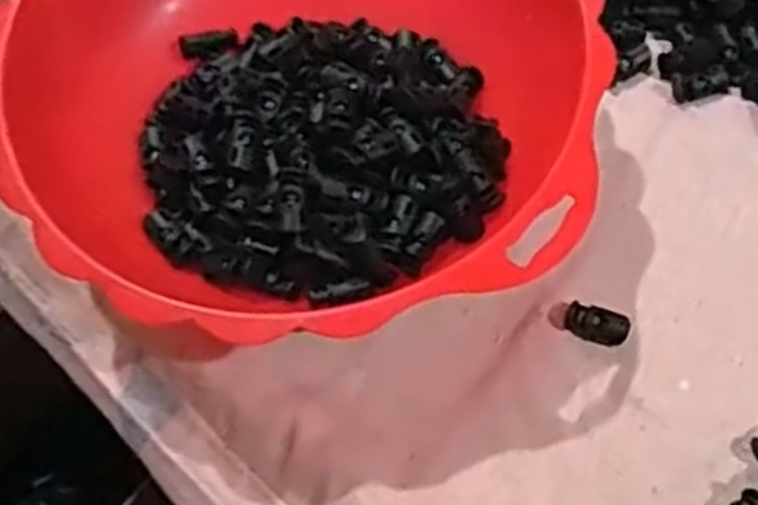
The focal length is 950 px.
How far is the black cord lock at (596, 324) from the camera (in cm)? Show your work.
Edge pixels: (562, 314), (629, 336)
True span ≈ 3.1 cm
Span in pixels = sqrt((629 - 562)^2 + (336 - 314)^2) = 71 px
Distance = focal length * true span / span in pixels = 950 * 3.1 / 71 = 41.5 cm
